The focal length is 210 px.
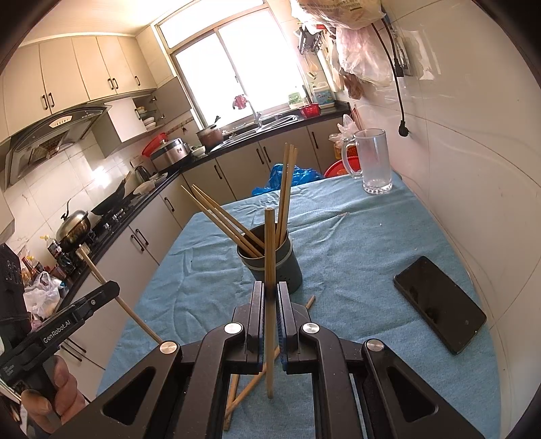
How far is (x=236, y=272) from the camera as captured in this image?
42.6 cm

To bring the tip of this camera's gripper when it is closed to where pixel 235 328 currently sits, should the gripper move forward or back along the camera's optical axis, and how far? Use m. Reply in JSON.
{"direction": "back", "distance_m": 0.052}

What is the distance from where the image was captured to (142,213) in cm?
118.0

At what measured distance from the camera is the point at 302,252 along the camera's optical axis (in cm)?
40.4

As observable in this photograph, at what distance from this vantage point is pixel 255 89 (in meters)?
1.673

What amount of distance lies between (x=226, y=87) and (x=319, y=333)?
2.252 m

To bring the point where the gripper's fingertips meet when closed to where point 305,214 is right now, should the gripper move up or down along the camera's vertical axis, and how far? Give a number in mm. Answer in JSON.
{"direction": "up", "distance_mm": 82}

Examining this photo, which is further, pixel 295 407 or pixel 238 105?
pixel 238 105

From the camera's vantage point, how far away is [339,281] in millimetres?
317

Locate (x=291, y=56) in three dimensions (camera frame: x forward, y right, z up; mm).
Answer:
(1419, 233, 1660)

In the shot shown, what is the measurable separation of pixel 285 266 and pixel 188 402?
26.5 centimetres

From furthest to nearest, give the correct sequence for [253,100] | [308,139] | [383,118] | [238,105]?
[253,100] > [238,105] > [308,139] > [383,118]

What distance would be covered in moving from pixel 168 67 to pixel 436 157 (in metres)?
2.372

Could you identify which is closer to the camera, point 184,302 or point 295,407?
point 295,407

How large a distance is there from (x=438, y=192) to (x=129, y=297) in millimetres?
1456

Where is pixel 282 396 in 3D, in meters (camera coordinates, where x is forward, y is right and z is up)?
(0.201, 0.020, -0.206)

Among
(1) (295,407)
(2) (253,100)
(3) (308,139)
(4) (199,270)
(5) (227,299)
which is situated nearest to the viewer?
(1) (295,407)

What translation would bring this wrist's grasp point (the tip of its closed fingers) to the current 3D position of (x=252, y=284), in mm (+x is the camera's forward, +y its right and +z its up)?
(255, -28, -60)

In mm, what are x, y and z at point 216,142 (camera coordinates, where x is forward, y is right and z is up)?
(1786, -470, 852)

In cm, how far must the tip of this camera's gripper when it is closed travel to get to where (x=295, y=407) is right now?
18.7

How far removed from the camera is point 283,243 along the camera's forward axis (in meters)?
0.287

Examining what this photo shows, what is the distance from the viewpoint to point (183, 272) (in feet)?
1.616

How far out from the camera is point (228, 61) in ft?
4.957

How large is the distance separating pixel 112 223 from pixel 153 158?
0.766 metres

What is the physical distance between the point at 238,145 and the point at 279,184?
0.647m

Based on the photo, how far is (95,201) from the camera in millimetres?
1260
